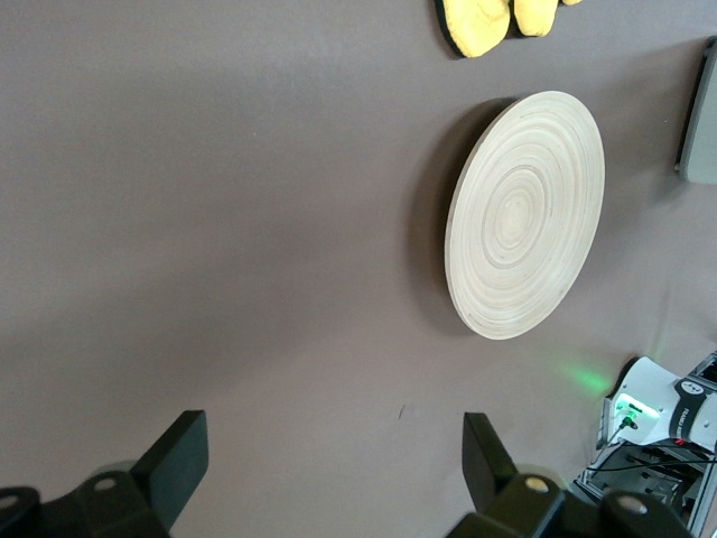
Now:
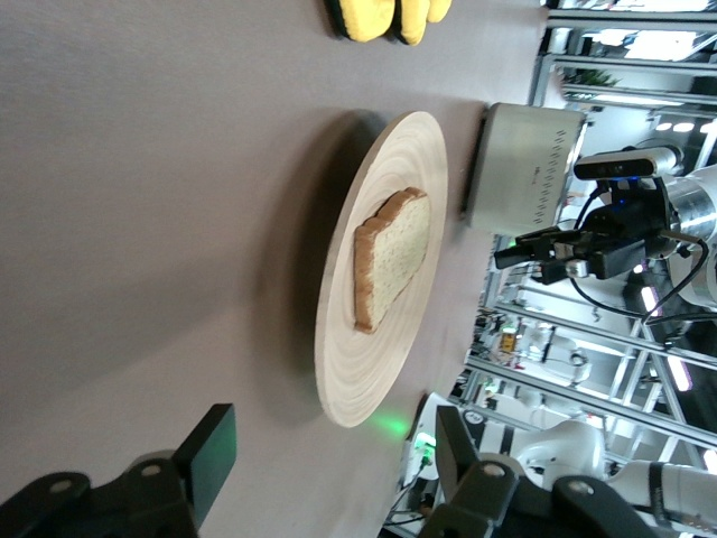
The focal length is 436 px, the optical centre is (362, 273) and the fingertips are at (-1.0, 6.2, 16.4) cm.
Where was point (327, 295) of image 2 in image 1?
[450, 234]
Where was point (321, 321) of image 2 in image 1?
[446, 252]
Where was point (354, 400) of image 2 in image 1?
[498, 322]
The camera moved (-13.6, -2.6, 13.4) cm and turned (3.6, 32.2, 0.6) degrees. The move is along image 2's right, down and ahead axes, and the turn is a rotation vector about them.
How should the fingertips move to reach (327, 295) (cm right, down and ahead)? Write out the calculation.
Match in image 1: (450, 234)
Lens distortion: small
With the camera's turn undone = (450, 234) rotated by (-3.6, -32.2, -0.6) degrees = (196, 261)
Parallax in x = 196 − 327 = -131 px
Pixels from centre = 196 − 362 = -166 px
Depth = (focal length × move right − pixels from centre × move ahead) ÷ parallax = (436 × (-13.6) − (-166) × 13.4) ÷ (-131) = (-5929.6 − (-2224.4)) ÷ (-131) = -3705.2 ÷ (-131) = 28.3 cm
Right of the camera = (x − centre x) × depth ÷ focal length = (327 − 362) × 28.3 ÷ 436 = -2.3 cm
Down from the camera = (y − centre y) × depth ÷ focal length = (295 − 273) × 28.3 ÷ 436 = 1.4 cm
Offset = (right, down, depth) − fingertips = (-2.3, 1.4, 28.3) − (-1.0, 6.2, 16.4) = (-1.3, -4.8, 11.9) cm
Would the fingertips close on that exact spot? no
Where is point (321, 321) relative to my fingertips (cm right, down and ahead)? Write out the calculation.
Match in image 1: (446, 252)
Lens distortion: small
With the camera's turn undone = (446, 252) rotated by (-3.6, -32.2, -0.6) degrees = (192, 280)
Parallax in x = 192 − 321 = -129 px
Pixels from centre = 192 − 362 = -170 px
Depth = (focal length × move right − pixels from centre × move ahead) ÷ parallax = (436 × (-13.6) − (-170) × 13.4) ÷ (-129) = (-5929.6 − (-2278)) ÷ (-129) = -3651.6 ÷ (-129) = 28.3 cm
Right of the camera = (x − centre x) × depth ÷ focal length = (321 − 362) × 28.3 ÷ 436 = -2.7 cm
Down from the camera = (y − centre y) × depth ÷ focal length = (321 − 273) × 28.3 ÷ 436 = 3.1 cm
Offset = (right, down, depth) − fingertips = (-2.7, 3.1, 28.3) − (-1.0, 6.2, 16.4) = (-1.7, -3.1, 11.9) cm
Would the fingertips close on that exact spot? no
